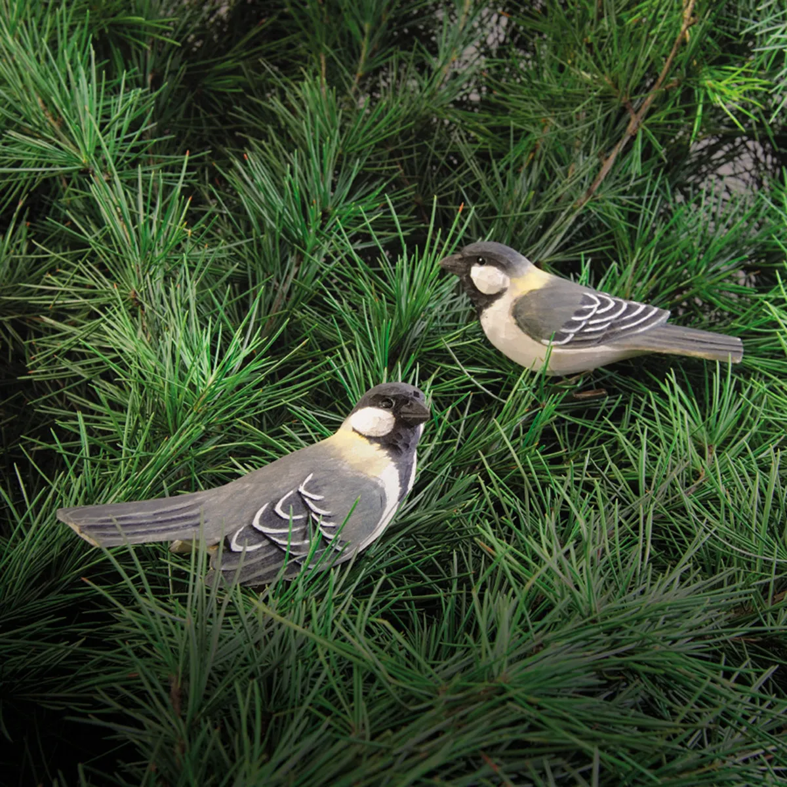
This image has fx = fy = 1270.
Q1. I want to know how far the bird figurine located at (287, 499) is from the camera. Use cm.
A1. 44.0 centimeters

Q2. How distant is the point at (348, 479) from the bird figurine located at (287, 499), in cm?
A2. 2.5 centimeters

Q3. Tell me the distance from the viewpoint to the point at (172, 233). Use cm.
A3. 52.0 centimeters

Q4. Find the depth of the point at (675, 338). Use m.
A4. 0.528 meters

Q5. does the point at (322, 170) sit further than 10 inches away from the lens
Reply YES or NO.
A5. YES

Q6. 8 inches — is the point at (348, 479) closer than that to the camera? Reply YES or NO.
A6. NO

